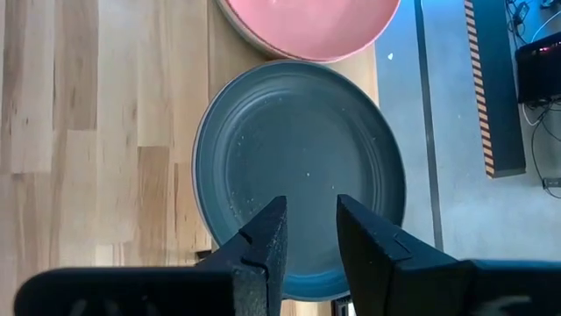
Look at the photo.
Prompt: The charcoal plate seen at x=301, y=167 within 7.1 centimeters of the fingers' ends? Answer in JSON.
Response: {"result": false}

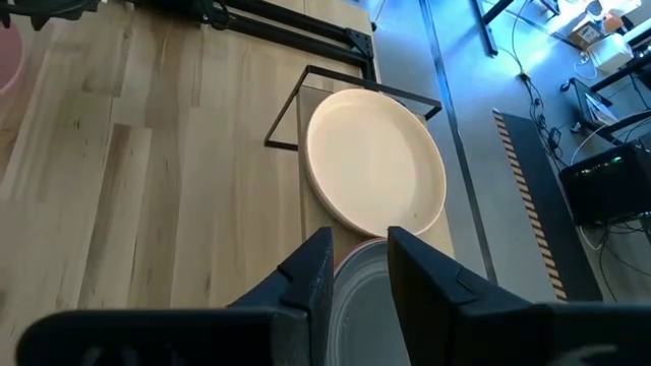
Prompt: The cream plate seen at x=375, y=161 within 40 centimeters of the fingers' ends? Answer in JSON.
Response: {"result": true}

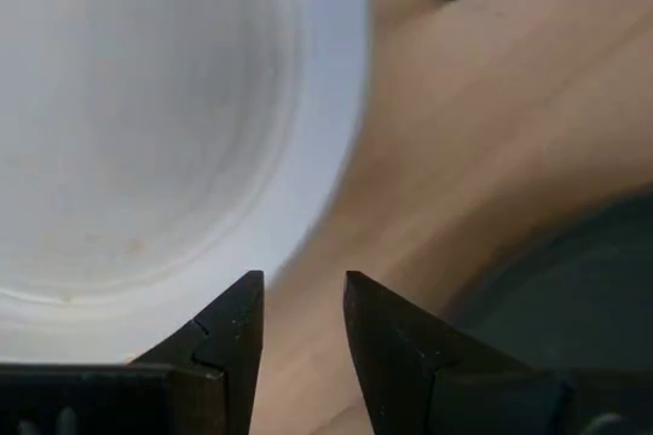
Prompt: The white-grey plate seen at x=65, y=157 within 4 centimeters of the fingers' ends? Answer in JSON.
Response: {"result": false}

